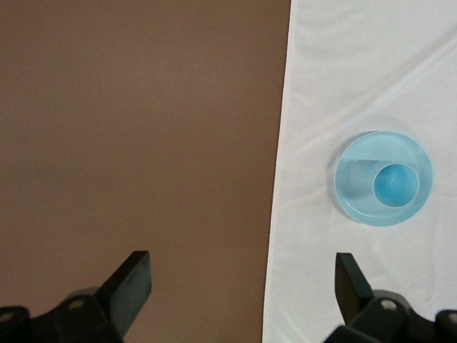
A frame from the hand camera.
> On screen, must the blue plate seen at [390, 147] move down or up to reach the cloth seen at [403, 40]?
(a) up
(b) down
a
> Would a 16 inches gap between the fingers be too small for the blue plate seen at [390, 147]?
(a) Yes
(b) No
b
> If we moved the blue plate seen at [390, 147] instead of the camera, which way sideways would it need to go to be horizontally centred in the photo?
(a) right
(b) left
b
